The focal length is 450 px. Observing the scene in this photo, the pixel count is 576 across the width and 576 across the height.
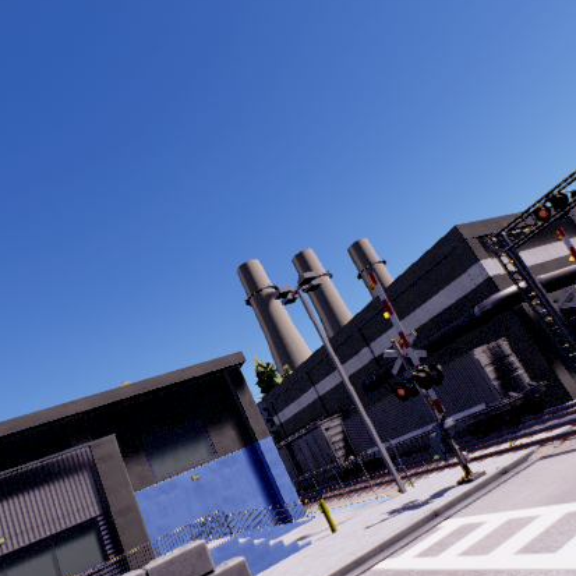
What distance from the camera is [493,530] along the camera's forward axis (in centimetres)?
957

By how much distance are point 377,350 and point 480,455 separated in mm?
16695

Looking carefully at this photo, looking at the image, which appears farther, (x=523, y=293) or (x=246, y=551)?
(x=523, y=293)

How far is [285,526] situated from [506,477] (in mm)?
11940

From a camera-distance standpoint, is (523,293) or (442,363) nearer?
(523,293)

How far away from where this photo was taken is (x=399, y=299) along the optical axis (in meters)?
31.5

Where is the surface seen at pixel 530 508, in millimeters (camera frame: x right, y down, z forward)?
(5402, 5000, 10056)

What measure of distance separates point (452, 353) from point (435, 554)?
2045 cm

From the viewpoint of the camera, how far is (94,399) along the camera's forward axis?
908 inches

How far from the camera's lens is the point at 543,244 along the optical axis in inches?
1190

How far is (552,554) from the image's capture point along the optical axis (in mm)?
7241

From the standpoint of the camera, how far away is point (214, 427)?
26056 millimetres

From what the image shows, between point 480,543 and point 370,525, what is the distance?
18.8ft

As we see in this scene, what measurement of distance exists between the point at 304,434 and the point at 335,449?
333 cm

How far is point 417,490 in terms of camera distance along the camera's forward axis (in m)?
16.8

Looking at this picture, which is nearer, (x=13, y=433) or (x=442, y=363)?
(x=13, y=433)

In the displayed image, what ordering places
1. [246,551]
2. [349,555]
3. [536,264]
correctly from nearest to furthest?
[349,555] → [246,551] → [536,264]

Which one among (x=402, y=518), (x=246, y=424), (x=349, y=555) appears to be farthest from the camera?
(x=246, y=424)

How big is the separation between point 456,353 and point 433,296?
3822 millimetres

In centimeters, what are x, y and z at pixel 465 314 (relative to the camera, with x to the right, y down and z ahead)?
(964, 169, 2589)

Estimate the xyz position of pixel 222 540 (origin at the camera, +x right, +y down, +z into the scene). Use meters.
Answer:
(-2.33, 9.02, 14.69)

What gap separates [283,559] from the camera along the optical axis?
1438 cm

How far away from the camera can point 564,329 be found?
22.0 meters
